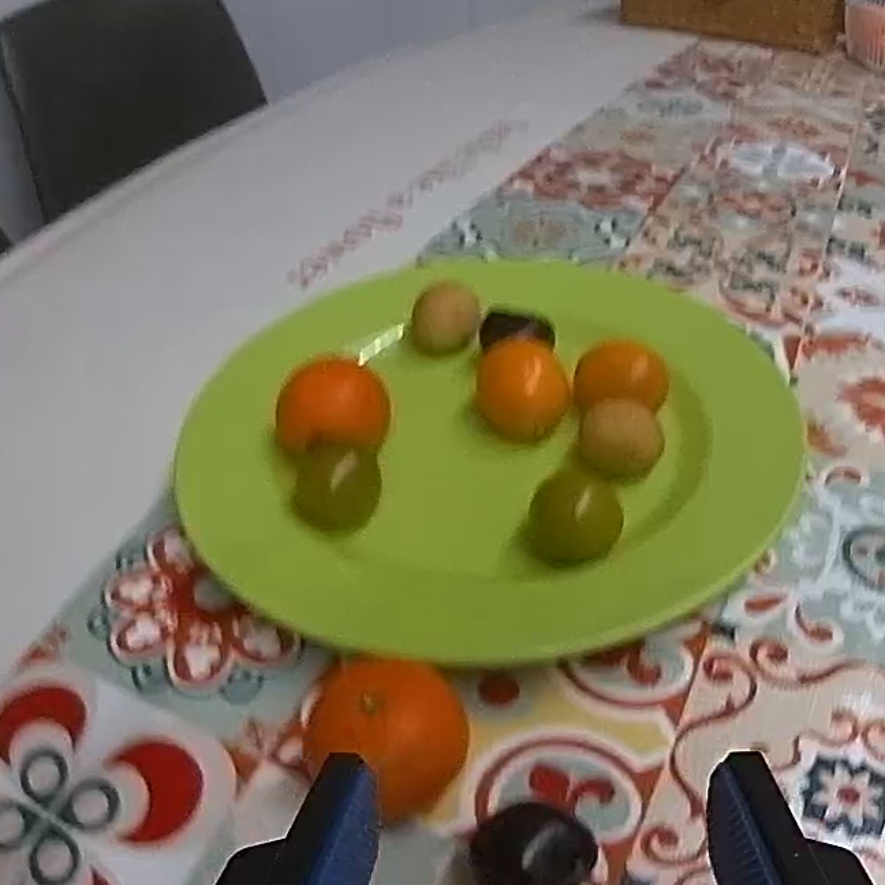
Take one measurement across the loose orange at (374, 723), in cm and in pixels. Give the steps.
True span ≈ 3.9 cm
Edge pixels: (317, 692), (461, 771)
Span in the image = √((461 - 317)² + (771 - 692)²) = 164 px
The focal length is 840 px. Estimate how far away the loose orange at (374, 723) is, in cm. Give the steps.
Depth = focal length × true span / span in the image = 840 × 3.9 / 164 = 20.0 cm
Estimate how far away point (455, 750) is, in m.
0.195
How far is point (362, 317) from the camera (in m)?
0.340
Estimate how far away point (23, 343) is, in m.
0.377
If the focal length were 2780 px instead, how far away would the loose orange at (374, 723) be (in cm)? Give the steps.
Depth = focal length × true span / span in the image = 2780 × 3.9 / 164 = 66.1 cm
